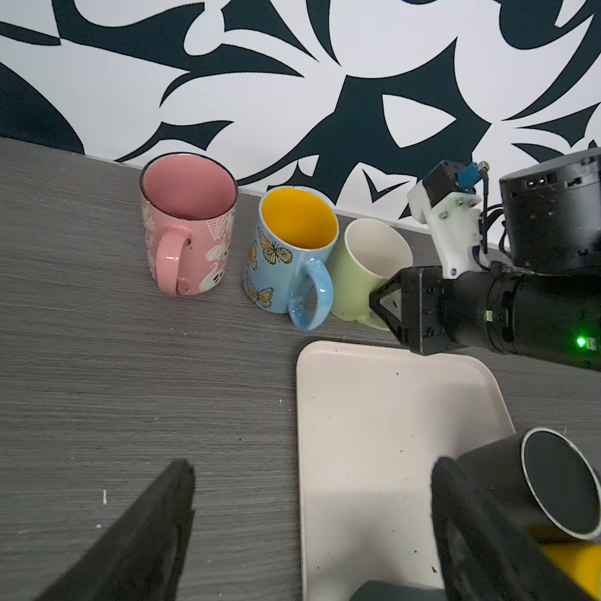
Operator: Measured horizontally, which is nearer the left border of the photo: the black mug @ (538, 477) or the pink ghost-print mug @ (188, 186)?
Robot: the pink ghost-print mug
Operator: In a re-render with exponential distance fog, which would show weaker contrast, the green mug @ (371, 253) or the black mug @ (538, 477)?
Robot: the green mug
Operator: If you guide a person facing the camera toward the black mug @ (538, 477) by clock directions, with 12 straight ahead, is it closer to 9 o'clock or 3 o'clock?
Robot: 9 o'clock
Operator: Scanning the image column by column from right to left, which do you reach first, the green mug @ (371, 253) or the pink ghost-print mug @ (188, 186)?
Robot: the green mug
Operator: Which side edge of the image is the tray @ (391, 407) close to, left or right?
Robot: right
